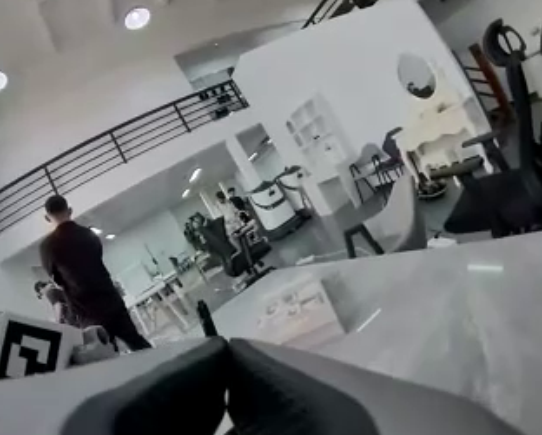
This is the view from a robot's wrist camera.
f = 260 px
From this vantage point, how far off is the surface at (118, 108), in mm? 4773 mm.
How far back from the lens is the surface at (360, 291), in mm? 590 mm.
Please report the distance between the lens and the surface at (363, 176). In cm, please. 410.5 cm.
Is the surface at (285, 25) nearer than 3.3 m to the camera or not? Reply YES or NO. NO.
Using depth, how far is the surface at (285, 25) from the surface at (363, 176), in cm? 581.1 cm.
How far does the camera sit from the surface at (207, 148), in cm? 544.6 cm.
